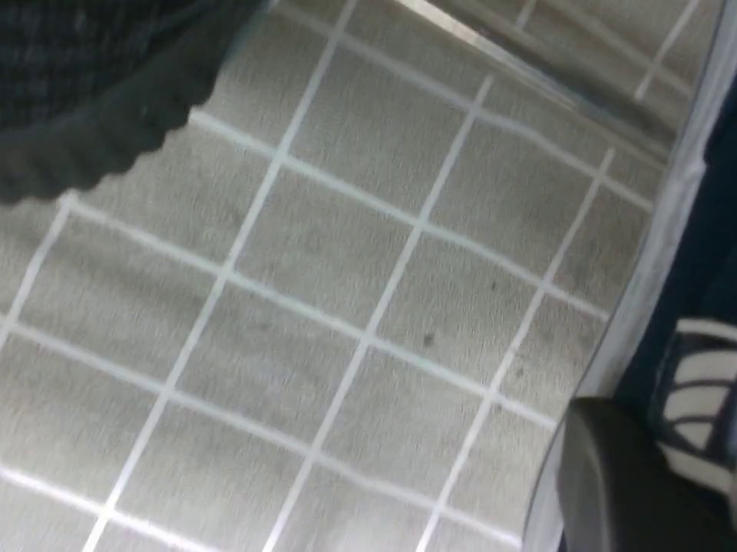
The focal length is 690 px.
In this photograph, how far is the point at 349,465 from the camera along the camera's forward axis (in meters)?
0.20

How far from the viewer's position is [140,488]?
0.614 ft

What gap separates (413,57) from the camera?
8.10 inches

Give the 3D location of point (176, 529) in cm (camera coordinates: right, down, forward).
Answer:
(-5.3, 7.0, 18.9)

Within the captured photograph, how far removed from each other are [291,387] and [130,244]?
60 mm

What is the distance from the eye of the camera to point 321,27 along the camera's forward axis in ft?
0.66

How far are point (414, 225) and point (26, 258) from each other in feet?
0.35

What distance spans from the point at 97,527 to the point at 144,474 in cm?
1.8

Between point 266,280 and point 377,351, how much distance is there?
3.8 cm

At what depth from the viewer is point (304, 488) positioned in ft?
0.64

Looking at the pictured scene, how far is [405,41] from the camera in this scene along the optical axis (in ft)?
0.68

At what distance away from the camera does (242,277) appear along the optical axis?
193mm

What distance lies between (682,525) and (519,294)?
0.449ft

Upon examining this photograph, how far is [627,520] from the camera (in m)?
0.08

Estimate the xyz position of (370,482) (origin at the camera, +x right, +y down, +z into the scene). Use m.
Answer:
(0.001, 0.059, 0.198)

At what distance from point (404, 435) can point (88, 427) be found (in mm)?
88

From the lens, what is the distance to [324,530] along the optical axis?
195 millimetres

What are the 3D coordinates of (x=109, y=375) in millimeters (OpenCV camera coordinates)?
(-70, 27, 186)
